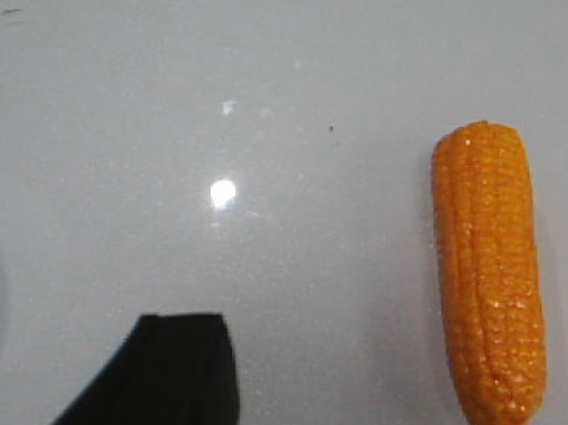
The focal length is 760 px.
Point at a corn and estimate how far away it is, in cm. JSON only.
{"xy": [488, 278], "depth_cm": 29.6}
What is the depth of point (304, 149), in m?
0.379
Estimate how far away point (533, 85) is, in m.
0.396
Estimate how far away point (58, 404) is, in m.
0.317
